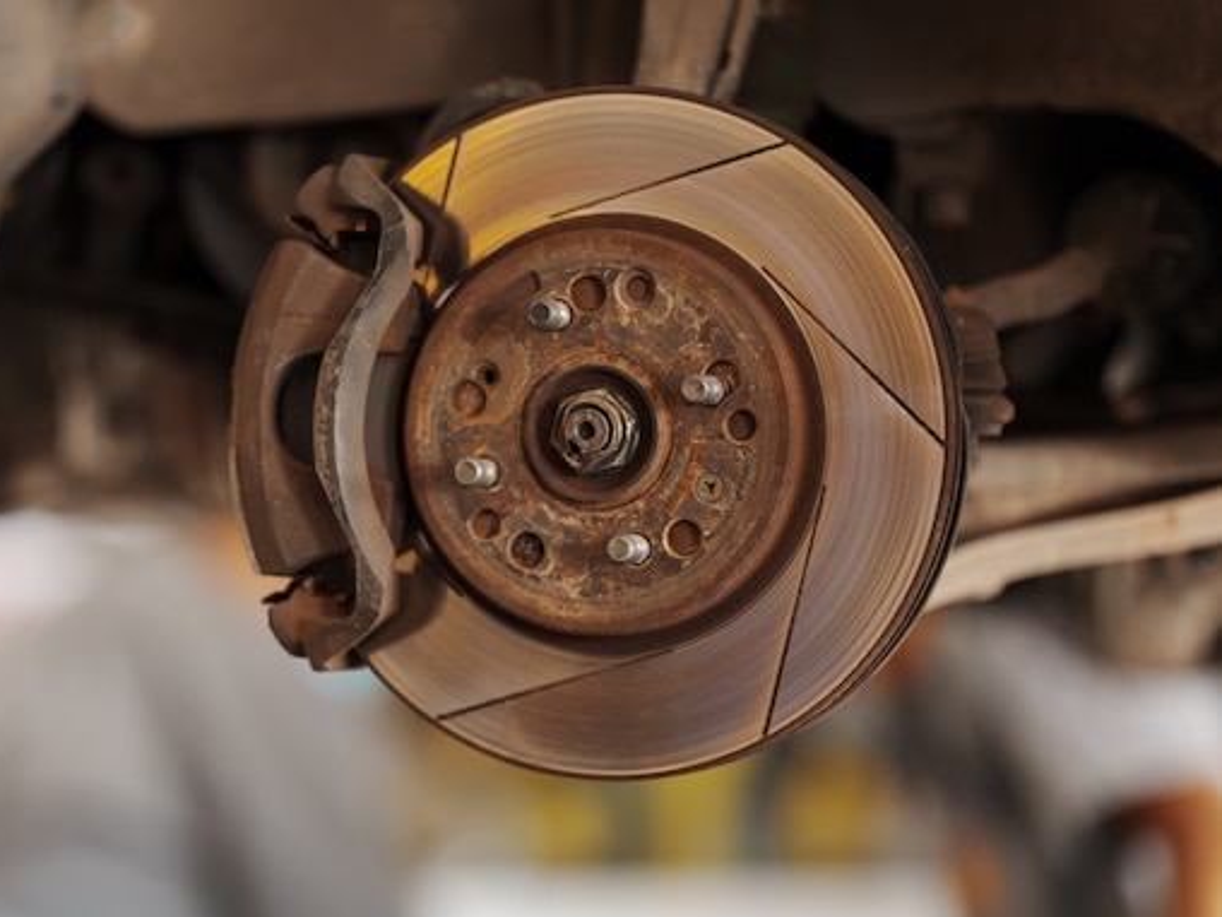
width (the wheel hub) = 0.181 meters
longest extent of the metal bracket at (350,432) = 0.222 meters
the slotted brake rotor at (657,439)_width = 0.297 meters
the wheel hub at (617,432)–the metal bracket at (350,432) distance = 0.116 meters
